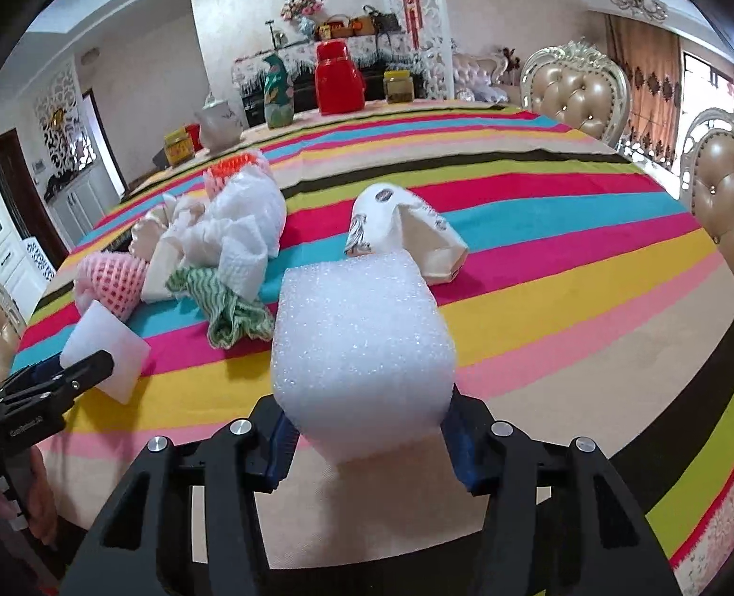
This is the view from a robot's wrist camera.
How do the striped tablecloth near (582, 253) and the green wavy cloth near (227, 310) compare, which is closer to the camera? That's the green wavy cloth.
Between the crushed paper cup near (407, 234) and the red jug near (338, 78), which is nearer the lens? The crushed paper cup is closer.
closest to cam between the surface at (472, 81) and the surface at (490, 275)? It looks like the surface at (490, 275) is nearer.
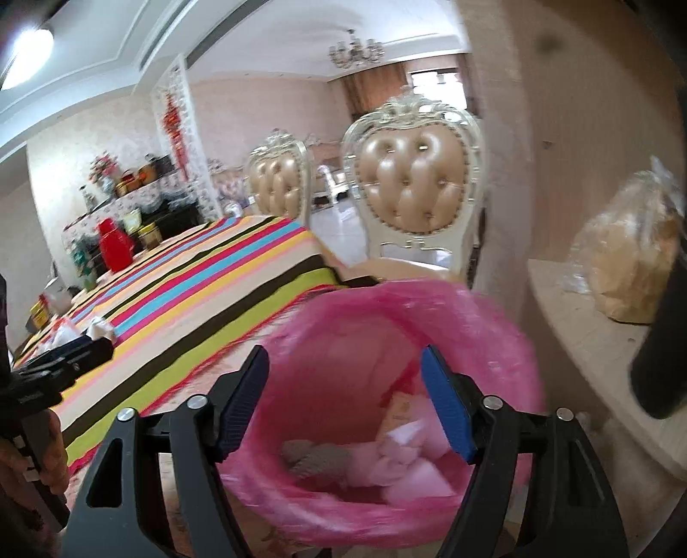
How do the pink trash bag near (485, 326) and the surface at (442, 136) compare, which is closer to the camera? That's the pink trash bag near (485, 326).
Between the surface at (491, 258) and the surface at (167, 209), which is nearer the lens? The surface at (491, 258) is closer.
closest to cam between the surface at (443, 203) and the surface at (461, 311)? It looks like the surface at (461, 311) is nearer.
